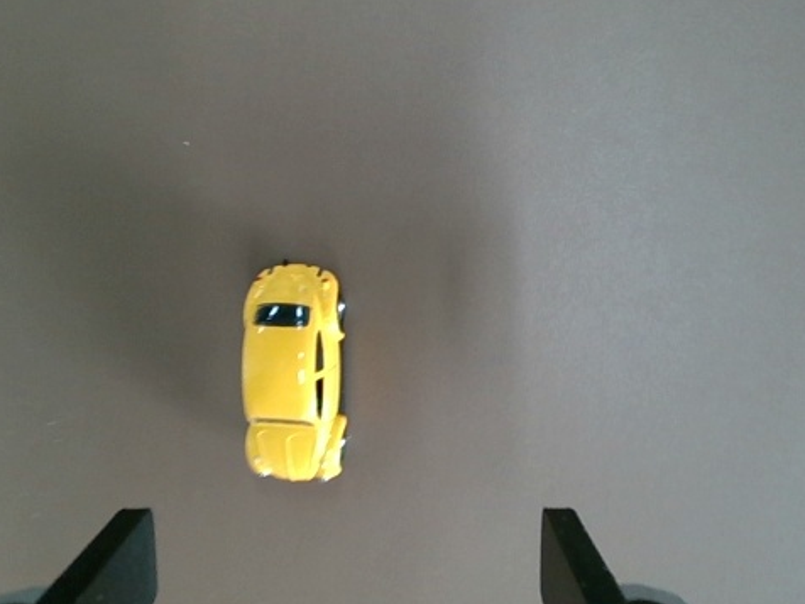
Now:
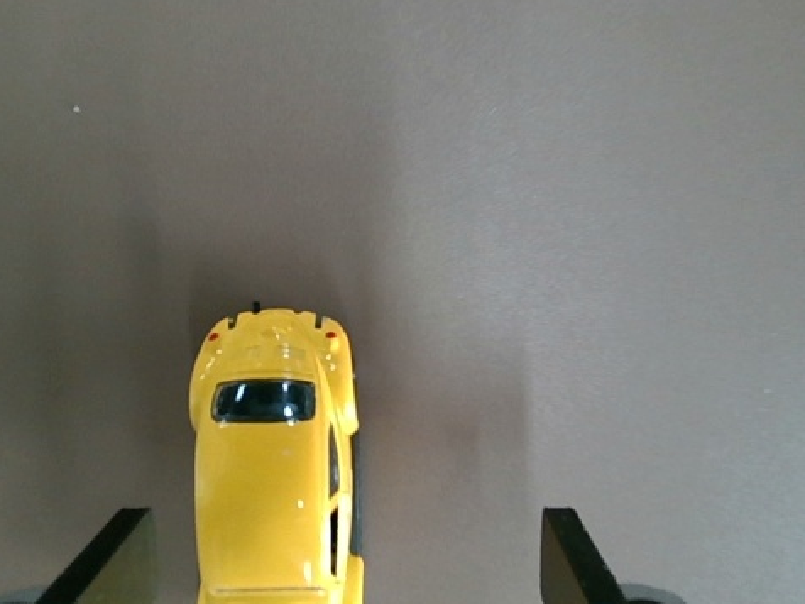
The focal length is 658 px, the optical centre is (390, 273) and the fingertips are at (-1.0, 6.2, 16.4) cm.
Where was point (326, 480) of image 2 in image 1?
[313, 361]
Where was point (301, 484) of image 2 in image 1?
[299, 363]
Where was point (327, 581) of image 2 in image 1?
[315, 419]
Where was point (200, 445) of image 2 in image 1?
[247, 340]
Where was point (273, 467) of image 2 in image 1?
[284, 354]
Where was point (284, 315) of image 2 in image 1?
[300, 267]
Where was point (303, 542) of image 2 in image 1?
[300, 396]
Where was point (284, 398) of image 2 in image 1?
[294, 315]
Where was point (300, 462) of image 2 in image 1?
[299, 351]
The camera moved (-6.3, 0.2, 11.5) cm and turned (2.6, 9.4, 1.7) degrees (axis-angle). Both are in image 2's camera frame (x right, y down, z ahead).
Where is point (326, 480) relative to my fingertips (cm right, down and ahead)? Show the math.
In image 1: (313, 361)
Lens distortion: small
With the camera's turn undone = (313, 361) rotated by (-2.6, -9.4, -1.7) degrees = (203, 399)
Parallax in x = 203 − 326 = -123 px
Pixels from centre = 203 − 390 = -187 px
Depth = (focal length × move right − pixels from centre × move ahead) ÷ parallax = (658 × (-6.3) − (-187) × 11.5) ÷ (-123) = (-4145.4 − (-2150.5)) ÷ (-123) = -1994.9 ÷ (-123) = 16.2 cm
Right of the camera = (x − centre x) × depth ÷ focal length = (326 − 390) × 16.2 ÷ 658 = -1.6 cm
Down from the camera = (y − centre y) × depth ÷ focal length = (480 − 273) × 16.2 ÷ 658 = 5.1 cm
Offset = (right, down, depth) − fingertips = (-1.6, 5.1, 16.2) − (-1.0, 6.2, 16.4) = (-0.6, -1.1, -0.2) cm
Between the fingers? maybe
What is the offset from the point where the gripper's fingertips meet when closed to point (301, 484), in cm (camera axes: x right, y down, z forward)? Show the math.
In image 1: (299, 363)
Lens distortion: small
With the camera's turn undone = (299, 363) rotated by (-2.6, -9.4, -1.7) degrees = (188, 402)
Parallax in x = 188 − 301 = -113 px
Pixels from centre = 188 − 390 = -202 px
Depth = (focal length × move right − pixels from centre × move ahead) ÷ parallax = (658 × (-6.3) − (-202) × 11.5) ÷ (-113) = (-4145.4 − (-2323)) ÷ (-113) = -1822.4 ÷ (-113) = 16.1 cm
Right of the camera = (x − centre x) × depth ÷ focal length = (301 − 390) × 16.1 ÷ 658 = -2.2 cm
Down from the camera = (y − centre y) × depth ÷ focal length = (484 − 273) × 16.1 ÷ 658 = 5.2 cm
Offset = (right, down, depth) − fingertips = (-2.2, 5.2, 16.1) − (-1.0, 6.2, 16.4) = (-1.2, -1.0, -0.3) cm
Between the fingers? maybe
